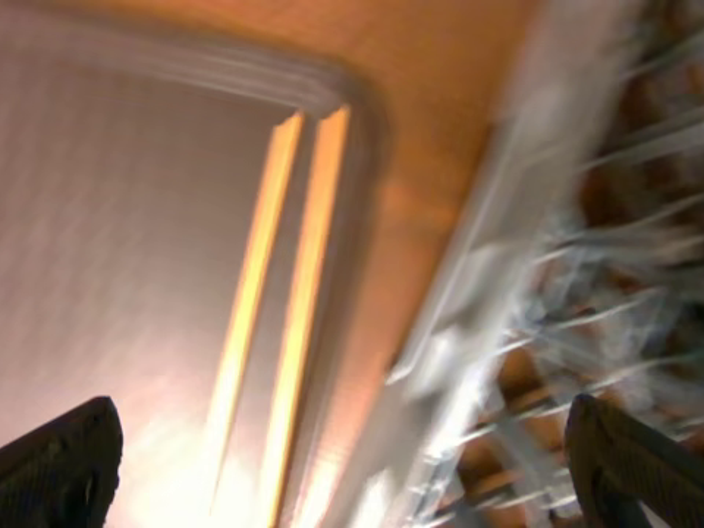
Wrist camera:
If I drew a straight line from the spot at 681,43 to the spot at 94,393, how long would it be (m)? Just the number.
0.381
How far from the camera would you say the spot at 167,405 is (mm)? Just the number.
265
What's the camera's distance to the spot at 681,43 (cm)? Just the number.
26.6
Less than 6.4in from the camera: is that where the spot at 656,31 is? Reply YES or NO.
NO
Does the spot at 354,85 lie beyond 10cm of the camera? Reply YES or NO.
YES
